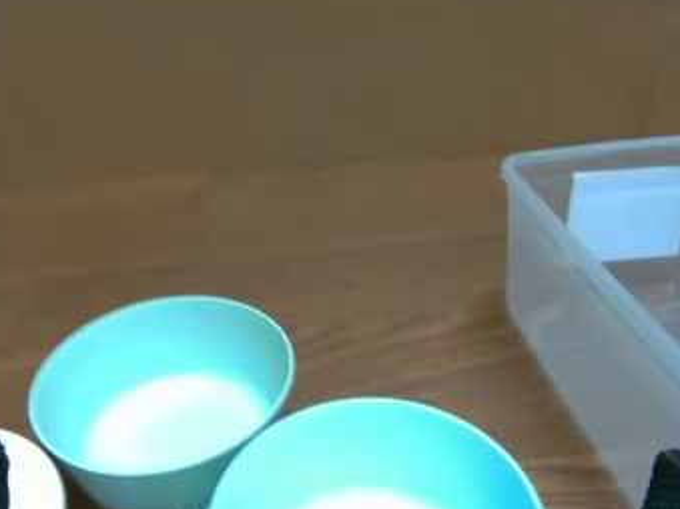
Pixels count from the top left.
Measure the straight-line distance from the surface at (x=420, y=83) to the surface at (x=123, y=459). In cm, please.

41.8 cm

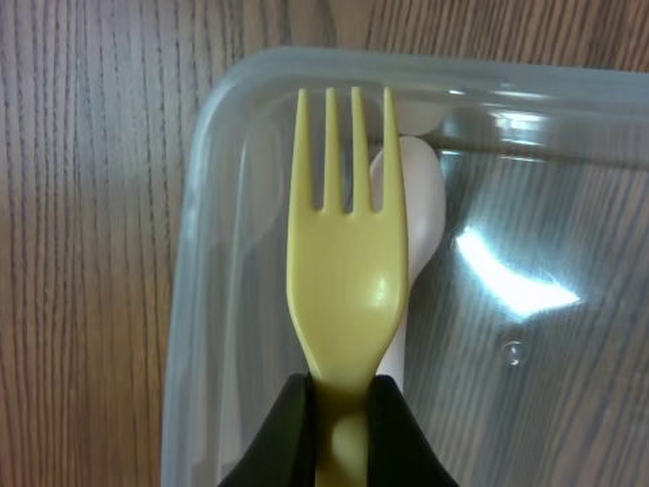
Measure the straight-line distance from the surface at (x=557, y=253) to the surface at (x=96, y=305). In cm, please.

20.9 cm

